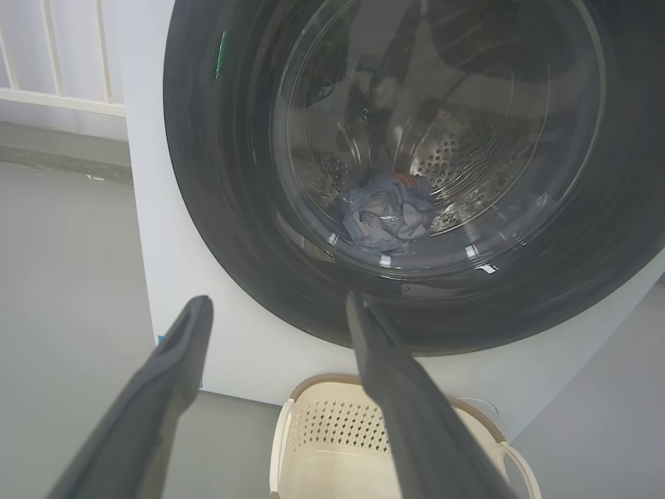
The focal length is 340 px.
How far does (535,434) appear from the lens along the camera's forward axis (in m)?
0.64

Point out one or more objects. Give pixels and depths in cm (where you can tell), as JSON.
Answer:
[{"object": "white railing", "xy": [5, 90], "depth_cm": 99.5}, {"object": "door glass", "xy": [442, 138]}, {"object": "clothes", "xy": [386, 211], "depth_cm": 47.3}]

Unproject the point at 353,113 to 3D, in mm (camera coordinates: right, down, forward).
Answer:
(21, -138, 355)

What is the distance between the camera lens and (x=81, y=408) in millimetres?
484

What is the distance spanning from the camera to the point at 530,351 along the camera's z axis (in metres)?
0.46

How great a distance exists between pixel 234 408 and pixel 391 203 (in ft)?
1.38

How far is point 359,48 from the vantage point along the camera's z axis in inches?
12.34

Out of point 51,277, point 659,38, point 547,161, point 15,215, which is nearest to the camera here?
point 659,38

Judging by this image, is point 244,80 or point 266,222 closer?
point 244,80

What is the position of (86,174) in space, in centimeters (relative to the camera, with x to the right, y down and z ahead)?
(-88.4, -27.5, 113.0)

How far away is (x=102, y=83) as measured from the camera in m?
1.00

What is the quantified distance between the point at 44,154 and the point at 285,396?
3.846 feet

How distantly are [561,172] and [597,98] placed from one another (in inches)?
2.76

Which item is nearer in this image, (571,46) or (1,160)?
(571,46)

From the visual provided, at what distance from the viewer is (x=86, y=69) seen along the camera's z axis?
978 mm

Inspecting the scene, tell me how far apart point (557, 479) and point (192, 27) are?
2.623 ft

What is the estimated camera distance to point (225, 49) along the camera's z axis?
10.85 inches

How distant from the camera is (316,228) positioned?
1.317 ft
